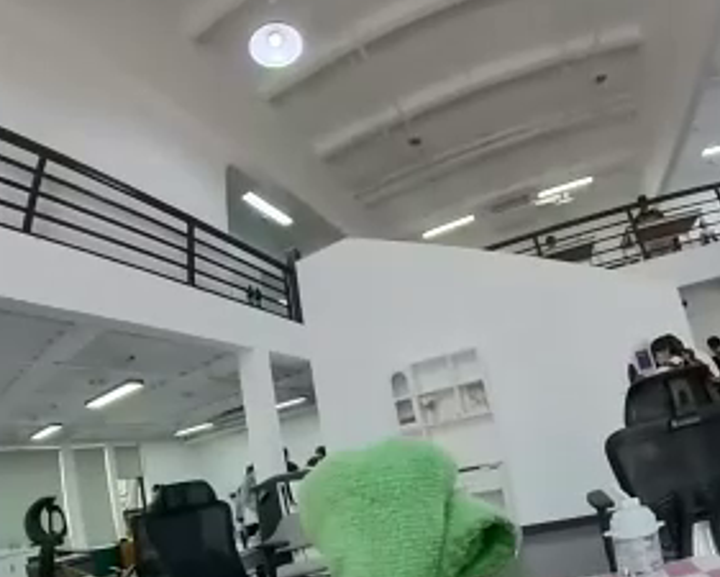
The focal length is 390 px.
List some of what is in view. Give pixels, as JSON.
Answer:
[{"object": "cloth", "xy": [393, 524]}]

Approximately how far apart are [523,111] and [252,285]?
5.299 meters

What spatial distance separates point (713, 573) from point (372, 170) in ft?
24.353

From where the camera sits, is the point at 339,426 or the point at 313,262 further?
the point at 313,262

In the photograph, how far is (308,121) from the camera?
6354mm

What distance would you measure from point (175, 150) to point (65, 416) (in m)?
3.972

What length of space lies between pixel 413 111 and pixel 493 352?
4334 millimetres

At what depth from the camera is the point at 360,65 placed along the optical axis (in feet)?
18.326

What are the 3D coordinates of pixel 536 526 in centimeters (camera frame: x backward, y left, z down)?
(-280.5, -160.9, 212.1)

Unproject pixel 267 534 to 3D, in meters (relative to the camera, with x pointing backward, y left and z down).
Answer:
(-2.569, 0.776, 1.860)

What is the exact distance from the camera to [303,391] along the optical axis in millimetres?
6257

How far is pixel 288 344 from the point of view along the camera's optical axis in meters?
4.326

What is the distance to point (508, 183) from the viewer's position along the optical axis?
786.8cm

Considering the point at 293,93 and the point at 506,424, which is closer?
the point at 506,424

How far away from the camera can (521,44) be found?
535.6 cm

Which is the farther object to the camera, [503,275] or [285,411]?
[285,411]

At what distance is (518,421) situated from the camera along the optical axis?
3191mm

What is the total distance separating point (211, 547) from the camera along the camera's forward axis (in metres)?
1.743
